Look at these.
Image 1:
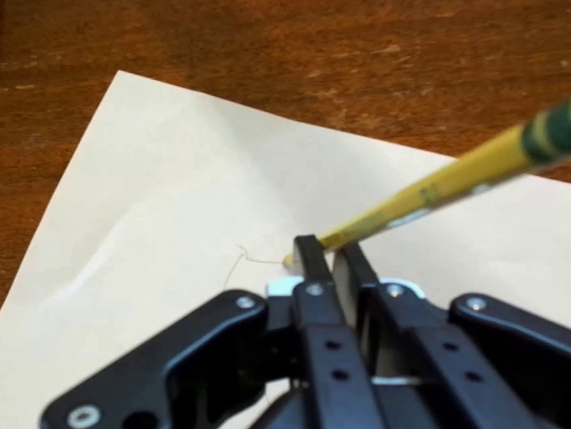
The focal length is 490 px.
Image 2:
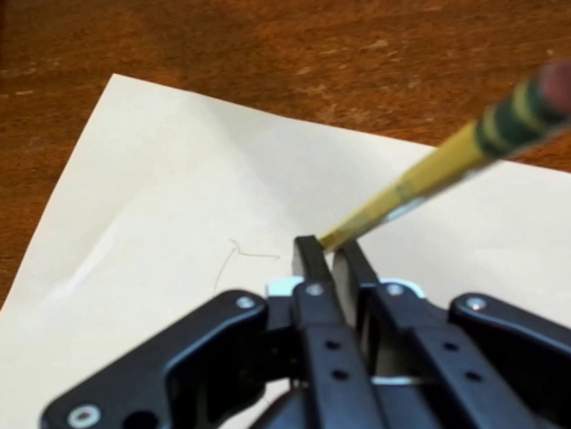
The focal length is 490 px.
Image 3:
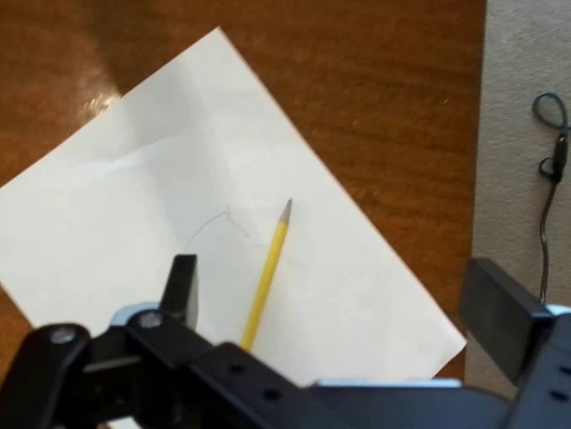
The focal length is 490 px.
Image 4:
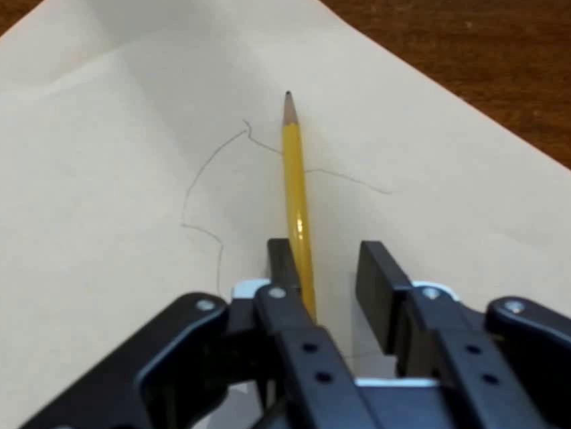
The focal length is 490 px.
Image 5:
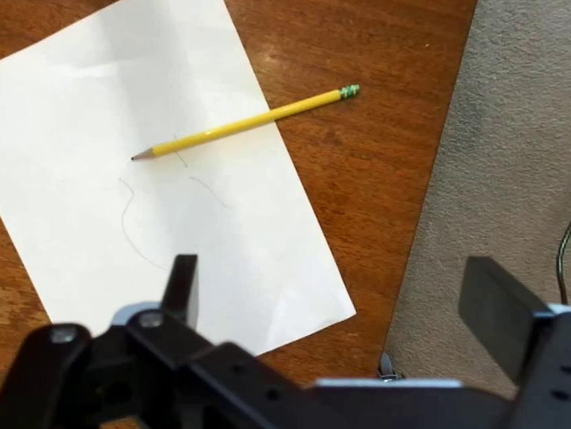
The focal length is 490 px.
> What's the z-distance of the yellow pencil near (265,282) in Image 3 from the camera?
Its depth is about 33.3 centimetres.
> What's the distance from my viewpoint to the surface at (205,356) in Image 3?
About 9.2 centimetres.
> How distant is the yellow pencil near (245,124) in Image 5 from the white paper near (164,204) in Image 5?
Somewhere around 8.5 centimetres.
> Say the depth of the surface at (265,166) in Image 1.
Estimated at 24.8 centimetres.
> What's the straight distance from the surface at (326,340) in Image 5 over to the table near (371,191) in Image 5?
Looks like 11.8 centimetres.
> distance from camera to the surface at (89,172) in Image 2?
The camera is 26.2 centimetres from the surface at (89,172) in Image 2.
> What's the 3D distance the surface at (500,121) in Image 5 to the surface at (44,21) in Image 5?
I get 109.6 centimetres.
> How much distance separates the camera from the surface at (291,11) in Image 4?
Approximately 23.4 centimetres.
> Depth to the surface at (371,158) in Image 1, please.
Roughly 24.3 centimetres from the viewpoint.
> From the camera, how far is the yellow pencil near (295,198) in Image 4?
Estimated at 19.2 centimetres.
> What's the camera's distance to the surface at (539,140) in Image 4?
That's 22.3 centimetres.
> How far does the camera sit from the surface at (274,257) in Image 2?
Maybe 23.1 centimetres.
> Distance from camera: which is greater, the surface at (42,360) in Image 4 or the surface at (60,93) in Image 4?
The farther one is the surface at (60,93) in Image 4.
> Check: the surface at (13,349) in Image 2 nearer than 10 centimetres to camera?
No
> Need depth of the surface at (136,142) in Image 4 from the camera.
It's about 19.7 centimetres away.
